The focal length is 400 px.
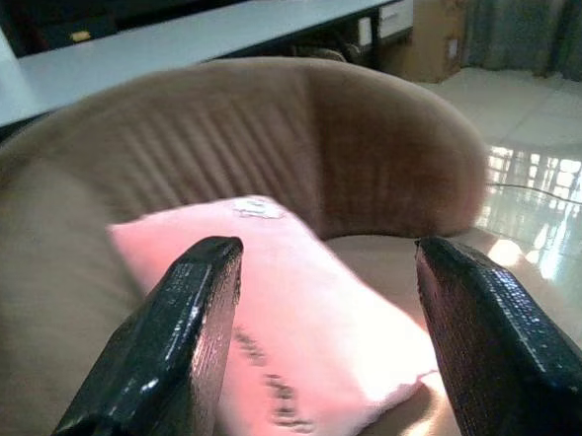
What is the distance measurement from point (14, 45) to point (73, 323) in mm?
1088

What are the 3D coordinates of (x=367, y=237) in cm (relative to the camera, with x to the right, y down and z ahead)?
(15.9, 4.0, 83.1)

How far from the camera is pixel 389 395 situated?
1.417ft

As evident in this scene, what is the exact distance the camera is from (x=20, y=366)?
36.7 cm

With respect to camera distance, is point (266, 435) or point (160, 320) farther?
point (266, 435)

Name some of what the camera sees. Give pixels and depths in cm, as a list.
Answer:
- pillow (304, 321): 45.0 cm

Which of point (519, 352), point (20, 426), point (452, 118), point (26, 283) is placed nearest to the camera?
point (519, 352)

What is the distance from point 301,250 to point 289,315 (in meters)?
0.118

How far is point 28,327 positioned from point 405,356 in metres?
0.397

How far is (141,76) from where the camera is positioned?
691 millimetres

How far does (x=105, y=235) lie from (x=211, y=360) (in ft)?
1.705

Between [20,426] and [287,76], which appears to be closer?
[20,426]

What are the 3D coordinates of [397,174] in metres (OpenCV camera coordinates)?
(0.203, -0.083, 0.756)

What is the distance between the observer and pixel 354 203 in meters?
0.798

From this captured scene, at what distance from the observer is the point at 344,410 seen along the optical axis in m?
0.401

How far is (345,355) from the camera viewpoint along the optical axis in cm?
42.8

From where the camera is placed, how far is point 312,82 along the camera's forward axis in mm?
769

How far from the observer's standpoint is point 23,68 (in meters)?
0.954
